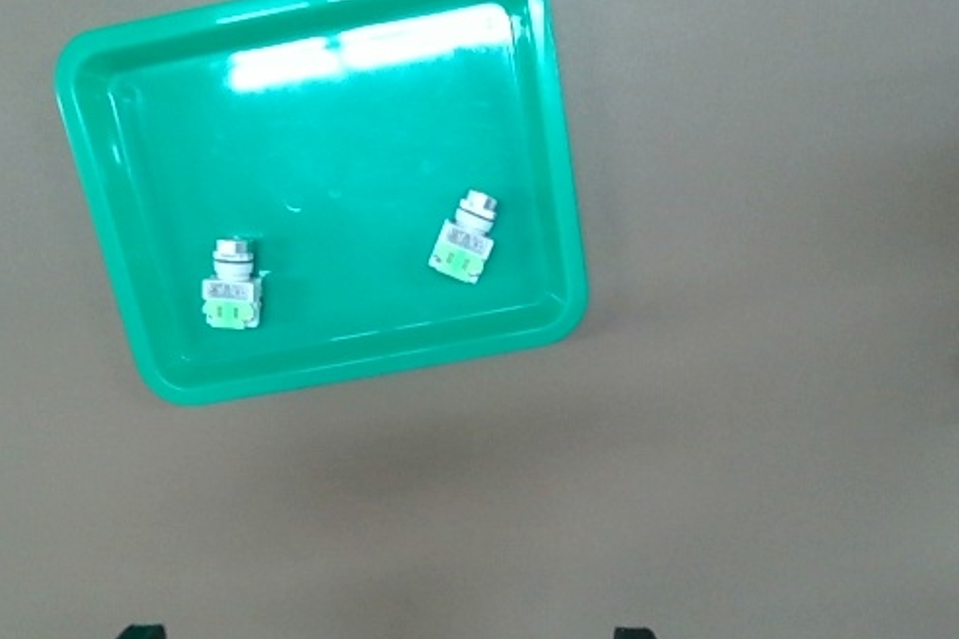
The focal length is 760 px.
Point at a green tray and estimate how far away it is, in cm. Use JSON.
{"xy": [314, 121], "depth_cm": 53.3}
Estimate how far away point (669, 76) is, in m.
0.53
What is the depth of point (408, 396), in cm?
58.8
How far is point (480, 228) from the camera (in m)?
0.53
